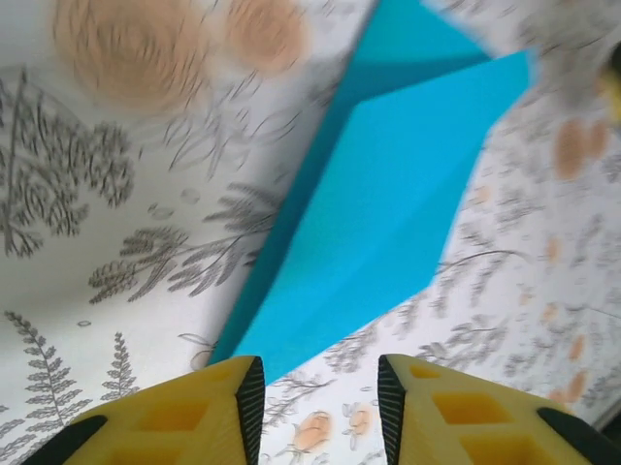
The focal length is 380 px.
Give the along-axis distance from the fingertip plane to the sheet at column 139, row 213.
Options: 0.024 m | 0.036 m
0.036 m
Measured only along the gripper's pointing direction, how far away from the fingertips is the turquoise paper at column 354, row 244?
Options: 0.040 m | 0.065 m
0.065 m
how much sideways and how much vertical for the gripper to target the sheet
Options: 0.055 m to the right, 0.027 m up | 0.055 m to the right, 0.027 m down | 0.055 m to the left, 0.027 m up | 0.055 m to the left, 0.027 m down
0.055 m to the left, 0.027 m up
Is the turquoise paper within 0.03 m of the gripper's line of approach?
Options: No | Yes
Yes
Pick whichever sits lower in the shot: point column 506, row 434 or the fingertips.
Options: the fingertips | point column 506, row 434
point column 506, row 434
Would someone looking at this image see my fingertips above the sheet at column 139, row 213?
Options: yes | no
no
